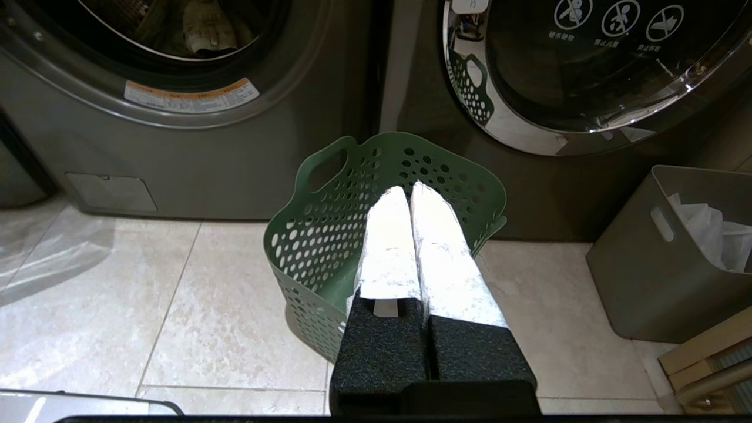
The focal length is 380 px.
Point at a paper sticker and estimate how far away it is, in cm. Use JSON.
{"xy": [207, 101], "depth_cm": 69.5}
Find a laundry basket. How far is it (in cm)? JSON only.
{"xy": [317, 228], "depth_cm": 68.8}
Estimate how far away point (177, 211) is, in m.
0.887
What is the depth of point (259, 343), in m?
0.745
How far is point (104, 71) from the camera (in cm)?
66.0
